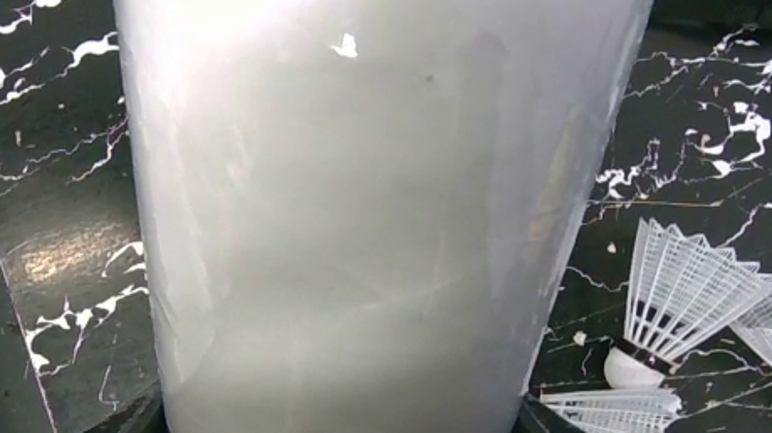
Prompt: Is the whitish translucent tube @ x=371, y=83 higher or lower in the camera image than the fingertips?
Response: higher

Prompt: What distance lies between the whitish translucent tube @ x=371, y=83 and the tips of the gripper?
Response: approx. 9.6cm

